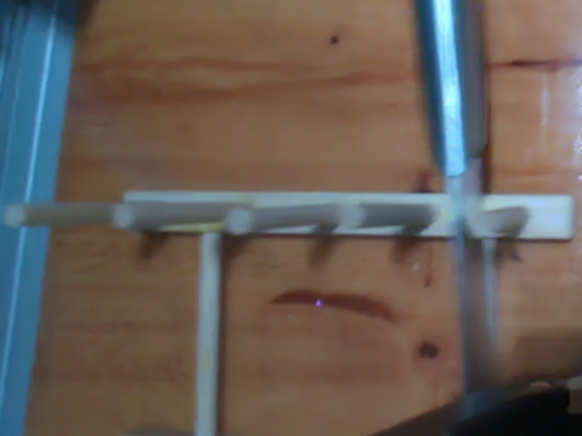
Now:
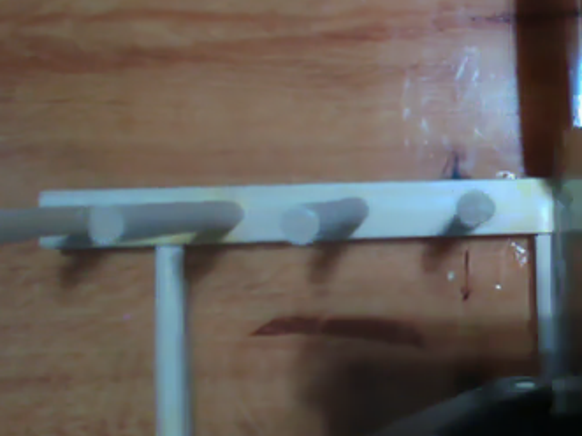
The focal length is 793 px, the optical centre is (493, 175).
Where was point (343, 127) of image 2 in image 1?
[340, 150]
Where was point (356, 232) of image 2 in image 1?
[336, 230]
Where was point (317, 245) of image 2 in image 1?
[317, 237]
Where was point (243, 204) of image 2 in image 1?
[257, 205]
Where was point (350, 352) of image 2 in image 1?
[339, 321]
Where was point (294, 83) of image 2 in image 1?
[306, 116]
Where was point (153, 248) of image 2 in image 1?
[200, 234]
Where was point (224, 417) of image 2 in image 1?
[248, 362]
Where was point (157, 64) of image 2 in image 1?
[211, 100]
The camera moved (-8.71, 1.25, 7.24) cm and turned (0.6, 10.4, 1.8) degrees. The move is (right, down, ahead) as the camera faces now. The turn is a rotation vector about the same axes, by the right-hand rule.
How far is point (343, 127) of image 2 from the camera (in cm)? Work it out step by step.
In image 1: (340, 150)
Lens distortion: small
With the camera's turn undone = (340, 150) rotated by (-0.6, -10.4, -1.8) degrees = (183, 165)
Parallax in x = 183 − 343 = -160 px
Pixels from centre = 183 − 493 = -310 px
Depth = (focal length × move right − pixels from centre × move ahead) / parallax = (793 × (-8.71) − (-310) × 7.24) / (-160) = (-6907.03 − (-2244.4)) / (-160) = -4662.63 / (-160) = 29.1 cm
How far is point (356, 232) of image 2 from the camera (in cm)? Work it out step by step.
In image 1: (336, 230)
Lens distortion: small
With the camera's turn undone = (336, 230) rotated by (-0.6, -10.4, -1.8) degrees = (181, 249)
Parallax in x = 181 − 356 = -175 px
Pixels from centre = 181 − 493 = -312 px
Depth = (focal length × move right − pixels from centre × move ahead) / parallax = (793 × (-8.71) − (-312) × 7.24) / (-175) = (-6907.03 − (-2258.88)) / (-175) = -4648.15 / (-175) = 26.6 cm
